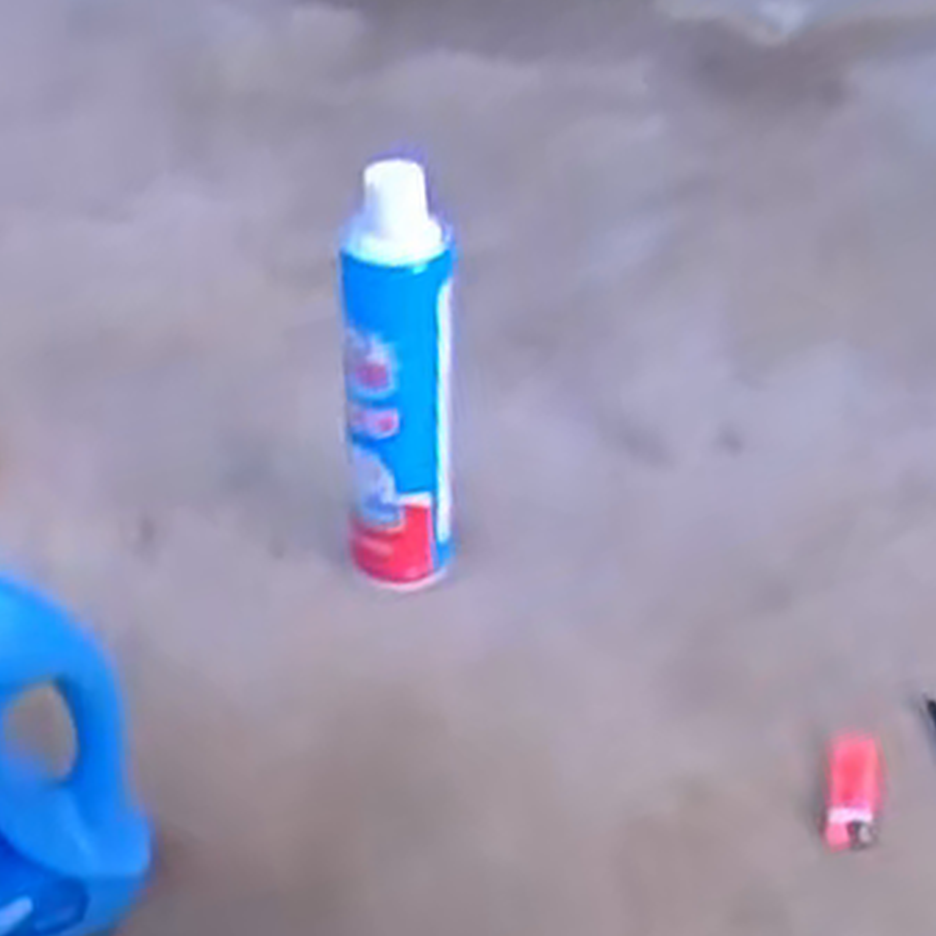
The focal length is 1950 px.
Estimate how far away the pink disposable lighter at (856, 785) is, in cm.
112.2
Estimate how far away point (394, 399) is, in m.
1.173
